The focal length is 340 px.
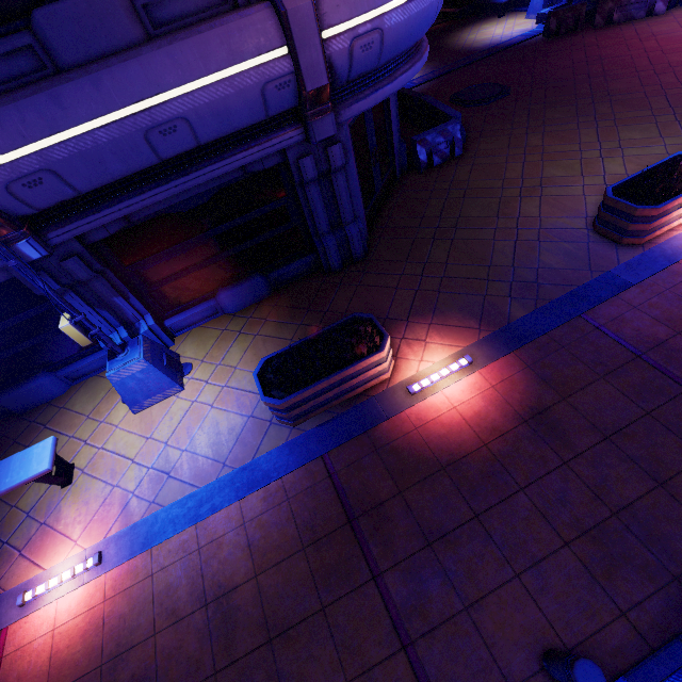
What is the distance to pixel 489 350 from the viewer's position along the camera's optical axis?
5.84 meters

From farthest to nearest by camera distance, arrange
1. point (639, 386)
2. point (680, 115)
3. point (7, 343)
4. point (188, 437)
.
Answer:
point (680, 115), point (7, 343), point (188, 437), point (639, 386)

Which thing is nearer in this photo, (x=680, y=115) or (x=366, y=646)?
(x=366, y=646)

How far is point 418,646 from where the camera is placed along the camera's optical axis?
373 cm

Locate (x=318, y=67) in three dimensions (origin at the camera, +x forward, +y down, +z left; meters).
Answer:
(4.75, -3.81, 0.32)

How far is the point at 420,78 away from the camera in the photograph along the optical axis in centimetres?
1552

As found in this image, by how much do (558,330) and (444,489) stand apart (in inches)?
133

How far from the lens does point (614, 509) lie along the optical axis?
4.10 m

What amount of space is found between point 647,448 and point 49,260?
934 centimetres

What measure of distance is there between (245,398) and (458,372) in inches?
152

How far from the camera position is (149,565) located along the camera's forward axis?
488 centimetres

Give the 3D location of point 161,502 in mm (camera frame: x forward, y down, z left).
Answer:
(5434, 2572, 2861)

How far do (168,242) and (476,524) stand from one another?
7116 mm

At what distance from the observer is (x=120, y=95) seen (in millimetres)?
4211

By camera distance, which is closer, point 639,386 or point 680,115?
point 639,386

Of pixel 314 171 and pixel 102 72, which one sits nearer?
pixel 102 72

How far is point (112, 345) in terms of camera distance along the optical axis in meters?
6.11

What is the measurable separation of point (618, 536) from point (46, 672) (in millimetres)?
7230

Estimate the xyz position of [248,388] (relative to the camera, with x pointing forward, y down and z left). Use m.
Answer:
(6.50, 0.90, 1.76)

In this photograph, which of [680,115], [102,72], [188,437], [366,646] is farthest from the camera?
[680,115]

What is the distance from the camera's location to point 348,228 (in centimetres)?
766

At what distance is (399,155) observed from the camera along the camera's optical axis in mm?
10016

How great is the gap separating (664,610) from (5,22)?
33.0 feet
